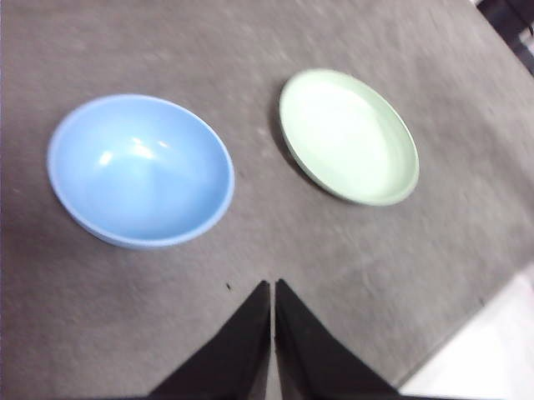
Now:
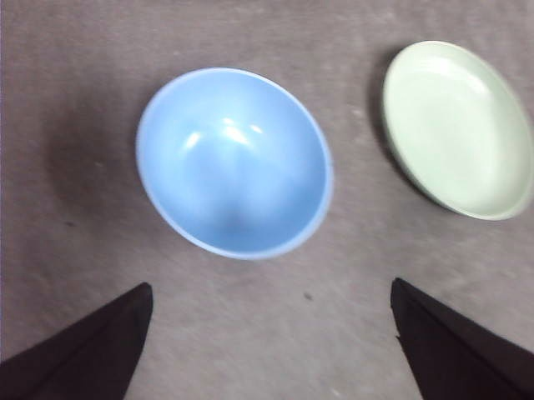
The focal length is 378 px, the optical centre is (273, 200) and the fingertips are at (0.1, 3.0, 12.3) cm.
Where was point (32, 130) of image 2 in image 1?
out of view
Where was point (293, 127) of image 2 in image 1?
[197, 141]
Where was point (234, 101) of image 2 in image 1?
[140, 122]
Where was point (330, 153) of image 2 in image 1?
[231, 160]
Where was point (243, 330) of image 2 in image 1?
[167, 322]
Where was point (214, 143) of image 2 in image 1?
[126, 161]
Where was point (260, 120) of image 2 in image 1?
[167, 137]
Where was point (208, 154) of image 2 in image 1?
[120, 170]
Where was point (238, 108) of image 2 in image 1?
[145, 129]
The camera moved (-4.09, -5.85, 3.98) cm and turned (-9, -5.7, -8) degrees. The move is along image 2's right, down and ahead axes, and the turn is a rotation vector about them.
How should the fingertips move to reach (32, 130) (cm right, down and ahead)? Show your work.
Match in image 1: out of view, so can't triangulate
Depth by eye ≈ 26.7 cm
Right of the camera ≈ -16.8 cm
Down from the camera ≈ -4.9 cm
From the fingertips = (right, down, depth) - fingertips = (-16.8, -4.9, 26.7) - (0.1, 3.0, 12.3) = (-16.9, -7.9, 14.4) cm
Between the fingers? no
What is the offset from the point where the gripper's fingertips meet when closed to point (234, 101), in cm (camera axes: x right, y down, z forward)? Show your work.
Match in image 1: (140, 122)
Lens distortion: small
With the camera's turn undone = (140, 122) rotated by (9, 5.7, 8) degrees = (192, 45)
Parallax in y = 45 - 101 = -56 px
Pixels from centre = 45 - 200 = -155 px
Depth = (focal length · move down - pixels from centre · move ahead) / parallax = (378 · (-5.85) - (-155) · 3.98) / (-56) = (-2211.3 - (-616.9)) / (-56) = -1594.4 / (-56) = 28.5 cm
Right of the camera = (x - centre x) · depth / focal length = (234 - 273) · 28.5 / 378 = -2.9 cm
Down from the camera = (y - centre y) · depth / focal length = (101 - 200) · 28.5 / 378 = -7.5 cm
From the fingertips = (right, down, depth) - fingertips = (-2.9, -7.5, 28.5) - (0.1, 3.0, 12.3) = (-3.0, -10.5, 16.2) cm
Between the fingers? no
